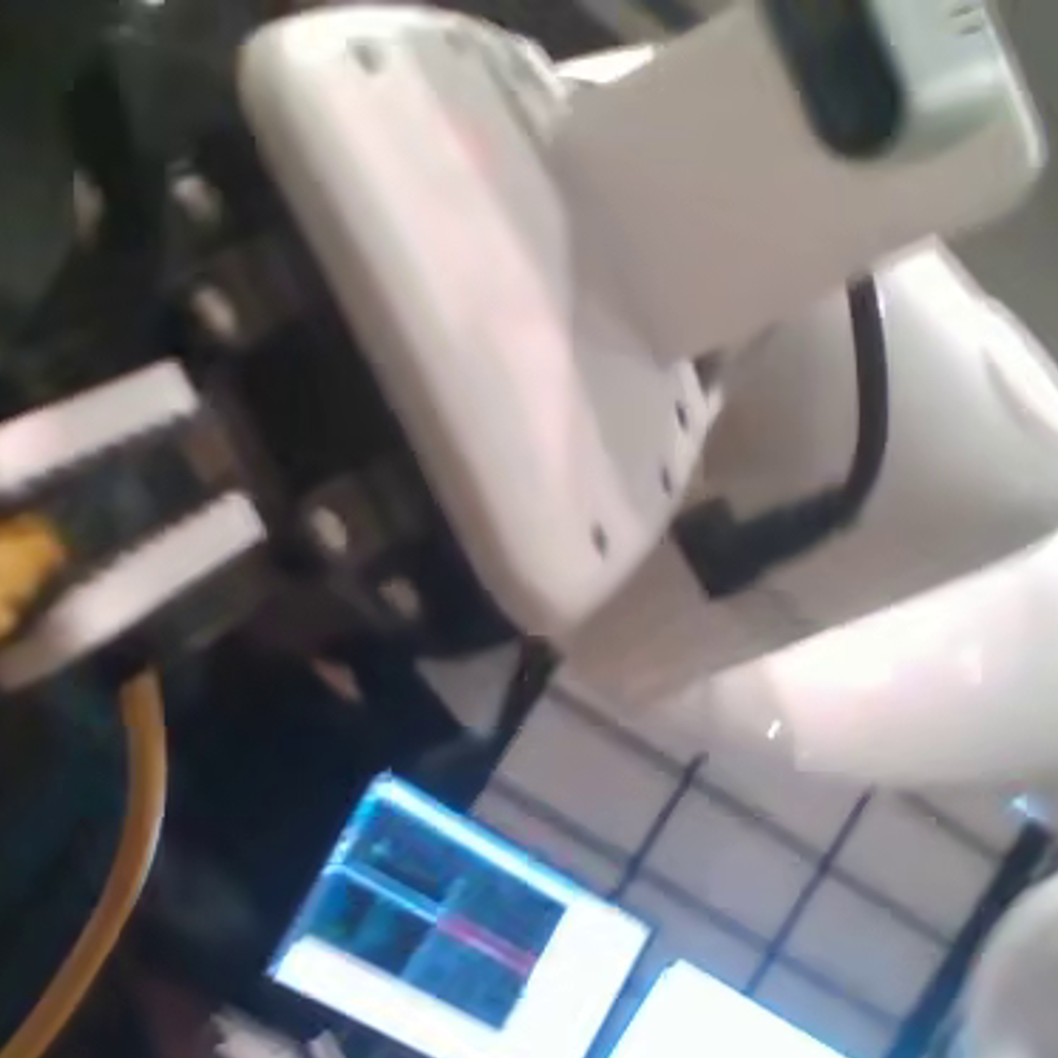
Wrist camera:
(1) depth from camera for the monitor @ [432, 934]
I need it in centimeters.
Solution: 235.2 centimeters
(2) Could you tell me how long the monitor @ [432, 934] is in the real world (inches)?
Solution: 17.5 inches
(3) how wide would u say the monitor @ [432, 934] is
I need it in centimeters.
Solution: 30.9 centimeters
